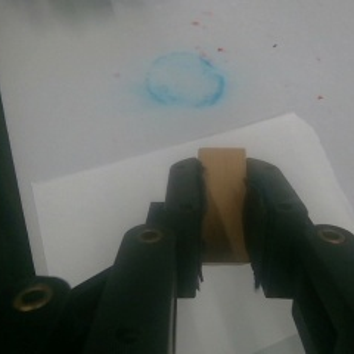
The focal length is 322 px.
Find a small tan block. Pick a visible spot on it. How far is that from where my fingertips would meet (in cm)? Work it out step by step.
Where the fingertips would meet: pixel (221, 195), depth ≈ 11.2 cm
Small tan block: pixel (223, 211), depth ≈ 10.0 cm
Ahead = object depth - fingertip depth = 10.0 - 11.2 = -1.2 cm
Right of the fingertips ≈ 0.0 cm
Down from the fingertips ≈ 0.4 cm
Straight-line distance = √(ahead² + right² + down²) = √((-1.2)² + 0.0² + 0.4²) = 1.3 cm
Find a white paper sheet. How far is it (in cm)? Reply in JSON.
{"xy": [105, 199], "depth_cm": 16.1}
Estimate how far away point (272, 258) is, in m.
0.079
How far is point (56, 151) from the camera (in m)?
0.171
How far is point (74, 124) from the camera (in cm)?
17.9
